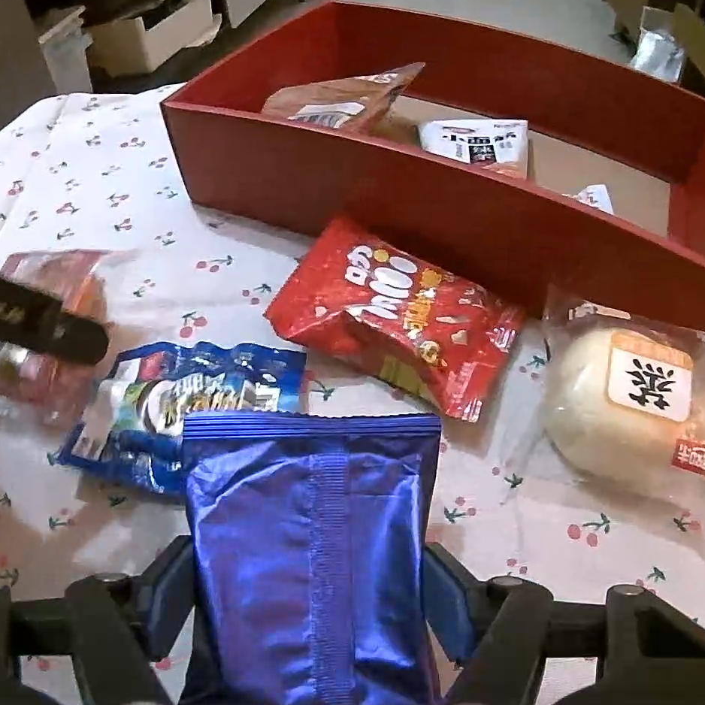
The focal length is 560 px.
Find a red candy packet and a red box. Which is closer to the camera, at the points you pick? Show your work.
Red candy packet: pixel (360, 301), depth ≈ 24.3 cm
Red box: pixel (515, 237), depth ≈ 21.6 cm
Compare the depths: 21.6 < 24.3
Answer: red box
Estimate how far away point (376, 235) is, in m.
0.260
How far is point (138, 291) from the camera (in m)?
0.278
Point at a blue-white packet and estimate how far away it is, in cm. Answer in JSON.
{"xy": [126, 437], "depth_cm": 21.6}
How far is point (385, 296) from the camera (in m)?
0.245
